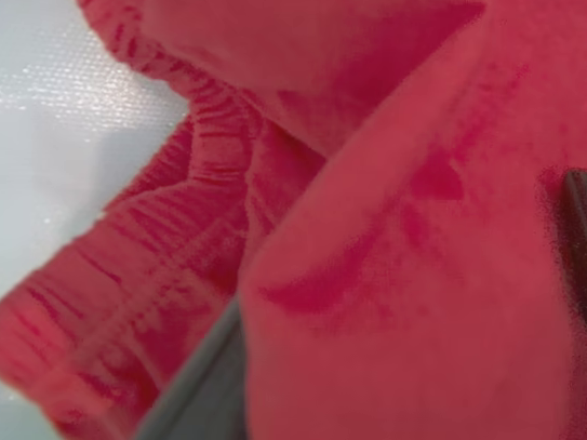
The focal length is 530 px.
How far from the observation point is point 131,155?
142 mm

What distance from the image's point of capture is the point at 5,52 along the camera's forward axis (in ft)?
0.426

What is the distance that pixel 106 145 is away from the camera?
142 mm

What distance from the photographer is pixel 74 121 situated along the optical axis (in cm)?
13.9

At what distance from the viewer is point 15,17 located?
12.7 centimetres

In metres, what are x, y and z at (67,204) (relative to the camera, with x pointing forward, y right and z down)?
(0.142, -0.051, -0.004)

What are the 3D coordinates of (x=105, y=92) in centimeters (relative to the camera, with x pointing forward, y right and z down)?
(13.8, -4.3, -3.1)

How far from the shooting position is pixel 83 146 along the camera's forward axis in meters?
0.141

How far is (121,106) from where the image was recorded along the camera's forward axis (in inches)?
5.50

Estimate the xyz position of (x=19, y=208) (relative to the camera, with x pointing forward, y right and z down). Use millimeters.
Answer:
(140, -60, -3)

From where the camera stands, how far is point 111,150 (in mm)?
142

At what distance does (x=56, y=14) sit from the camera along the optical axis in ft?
0.426
